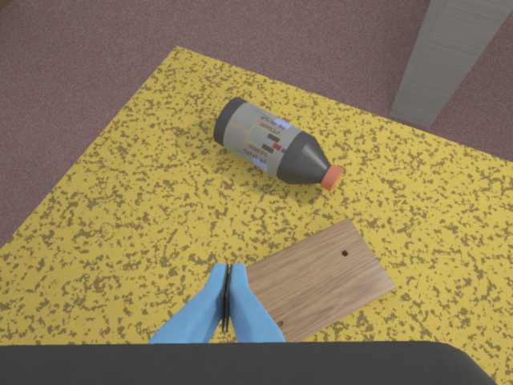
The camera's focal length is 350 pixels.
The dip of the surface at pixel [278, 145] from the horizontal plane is 29°.
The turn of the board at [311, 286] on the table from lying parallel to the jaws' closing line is 26°.
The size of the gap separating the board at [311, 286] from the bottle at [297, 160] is 0.04m.
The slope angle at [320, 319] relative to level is 0°.
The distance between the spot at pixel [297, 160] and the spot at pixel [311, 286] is 0.13m.
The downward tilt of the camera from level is 61°.
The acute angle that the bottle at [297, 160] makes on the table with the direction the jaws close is 35°.
